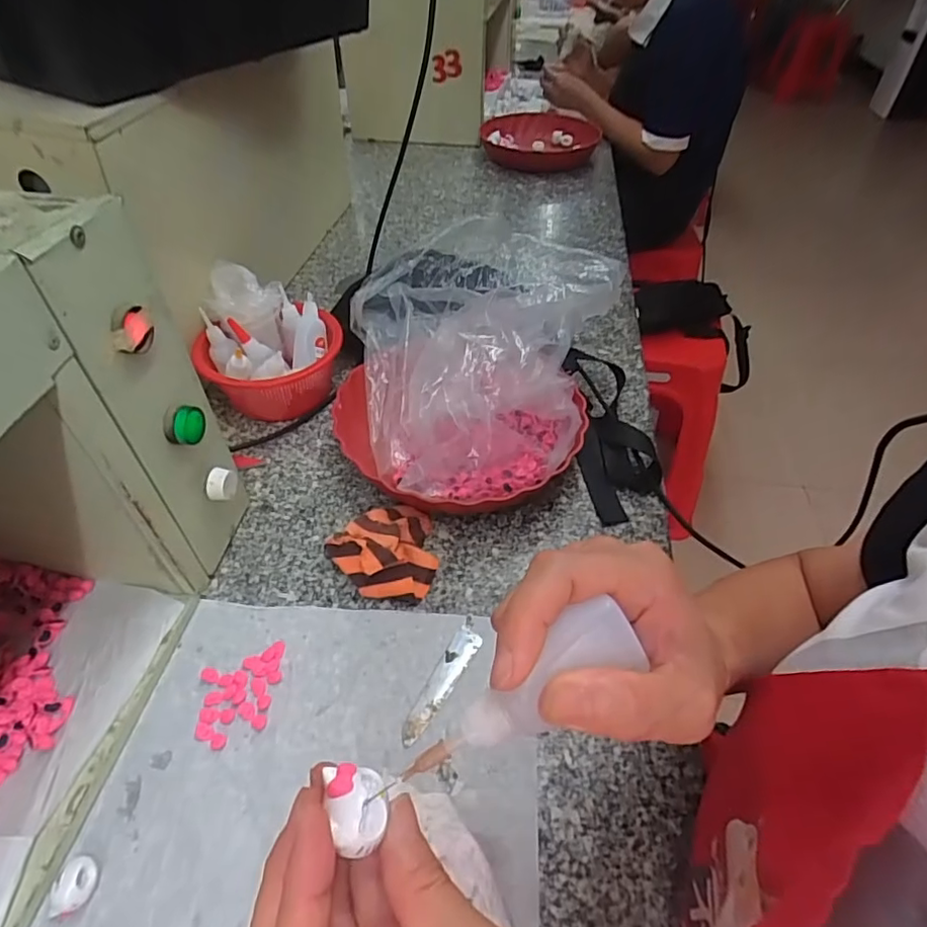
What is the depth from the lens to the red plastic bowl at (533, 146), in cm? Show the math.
Edges: (482, 146), (602, 136)
True size across the view ≈ 24.8 cm
Apparent size = √((602 - 482)² + (146 - 136)²) = 120 px
Focal length ≈ 570 px
Distance from the camera = focal length × true size / apparent size = 570 × 24.8 / 120 = 117.8 cm
